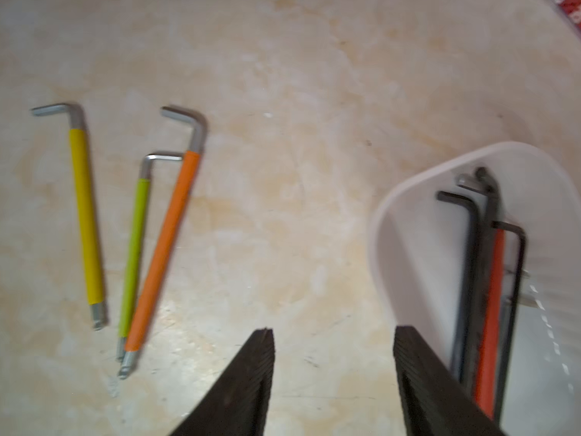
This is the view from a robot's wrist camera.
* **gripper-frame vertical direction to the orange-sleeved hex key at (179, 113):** up
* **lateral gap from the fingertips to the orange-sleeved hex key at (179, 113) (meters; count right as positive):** -0.140
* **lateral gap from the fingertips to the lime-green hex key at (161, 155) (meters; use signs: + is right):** -0.154
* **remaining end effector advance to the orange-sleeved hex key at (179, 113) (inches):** 7.2
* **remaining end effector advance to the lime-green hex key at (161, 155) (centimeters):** 16.3
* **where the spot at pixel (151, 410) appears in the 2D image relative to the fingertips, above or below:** below
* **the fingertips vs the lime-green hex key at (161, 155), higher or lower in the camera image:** lower
